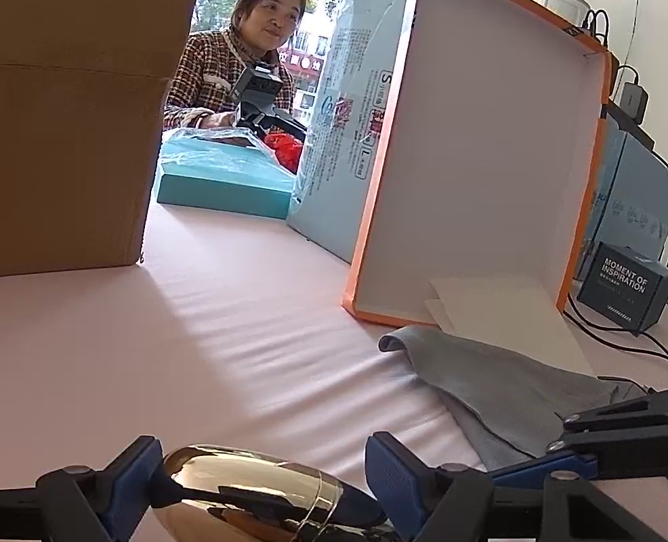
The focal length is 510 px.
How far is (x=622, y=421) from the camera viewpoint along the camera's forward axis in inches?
7.52

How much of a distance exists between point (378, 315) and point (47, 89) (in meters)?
0.290

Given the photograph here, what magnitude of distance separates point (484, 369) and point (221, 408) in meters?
0.184

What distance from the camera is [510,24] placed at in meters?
0.392

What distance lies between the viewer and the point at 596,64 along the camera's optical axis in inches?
16.62

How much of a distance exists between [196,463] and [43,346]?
0.173 metres

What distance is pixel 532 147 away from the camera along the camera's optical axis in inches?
16.90

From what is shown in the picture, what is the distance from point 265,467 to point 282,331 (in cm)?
21.8

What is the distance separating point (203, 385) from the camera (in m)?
0.260

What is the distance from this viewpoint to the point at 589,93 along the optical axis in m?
0.429

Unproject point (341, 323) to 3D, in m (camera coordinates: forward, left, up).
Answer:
(0.385, -0.006, -0.040)

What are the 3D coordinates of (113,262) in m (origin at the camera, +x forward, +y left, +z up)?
(0.359, 0.165, 0.009)

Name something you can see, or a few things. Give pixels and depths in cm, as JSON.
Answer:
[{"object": "dark box", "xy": [626, 287], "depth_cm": 65.4}, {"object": "gold ovoid case", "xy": [253, 511], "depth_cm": 11.5}]

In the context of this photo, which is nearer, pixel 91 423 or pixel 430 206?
pixel 91 423

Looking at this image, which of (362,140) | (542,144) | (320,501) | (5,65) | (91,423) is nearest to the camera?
(320,501)

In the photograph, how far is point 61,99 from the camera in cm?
27.3

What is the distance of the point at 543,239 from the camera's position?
0.457m

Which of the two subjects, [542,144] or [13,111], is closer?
[13,111]
